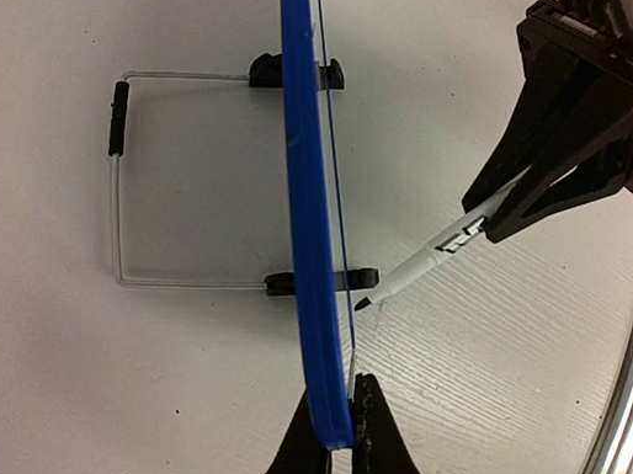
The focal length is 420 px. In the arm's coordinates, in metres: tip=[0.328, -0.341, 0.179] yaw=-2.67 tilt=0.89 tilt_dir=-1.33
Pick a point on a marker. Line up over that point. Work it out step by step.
Marker: pixel (471, 225)
Spot straight below the gripper: (277, 362)
Gap right in the image ≈ 0.059 m
Gap up in the image ≈ 0.055 m
Image right, in the arm's axes = (cos(yaw), sin(yaw)) = (cos(-2.67), sin(-2.67)) = (-0.891, -0.454)
Image up, in the arm's axes = (-sin(yaw), cos(yaw)) = (0.454, -0.891)
Move = gap right · image right + gap up · image up = 0.059 · (-0.891, -0.454) + 0.055 · (0.454, -0.891) = (-0.028, -0.076) m
Goal = tip + move = (0.328, -0.341) + (-0.028, -0.076) = (0.300, -0.417) m
Distance to move = √((-0.028)² + (-0.076)²) = 0.081 m
Lined up before moving (within 0.02 m)? 0.081 ≥ 0.02, so no
